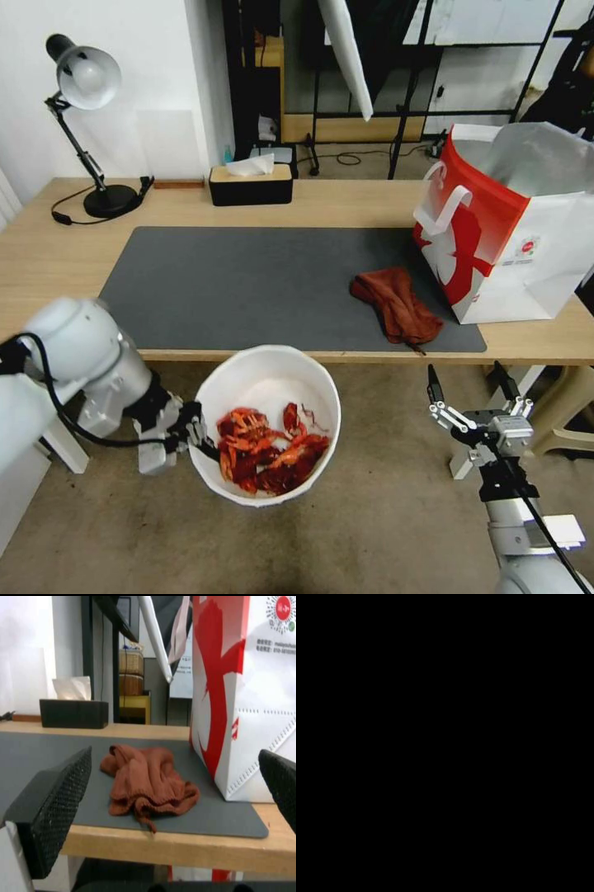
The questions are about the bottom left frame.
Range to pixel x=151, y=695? Around 2676 millimeters.
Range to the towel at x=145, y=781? Around 268 millimeters.
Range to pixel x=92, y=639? Around 1013 millimeters.
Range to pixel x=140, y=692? Around 2439 millimeters.
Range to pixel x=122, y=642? Around 2297 millimeters.
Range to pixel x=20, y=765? Around 421 millimeters.
